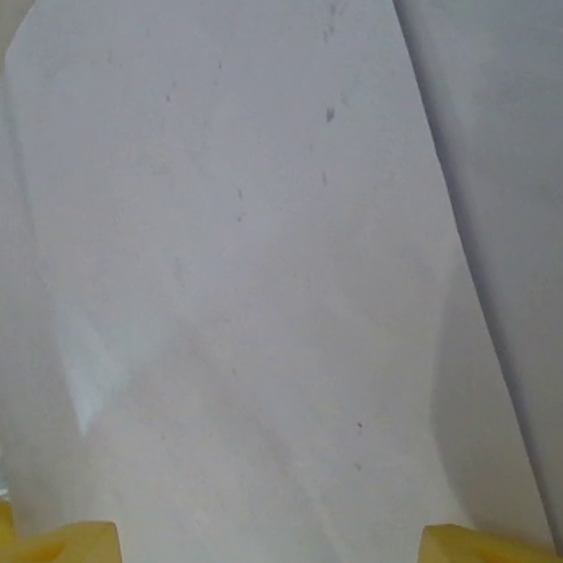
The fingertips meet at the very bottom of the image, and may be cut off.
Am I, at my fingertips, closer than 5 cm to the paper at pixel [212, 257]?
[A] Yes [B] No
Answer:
B
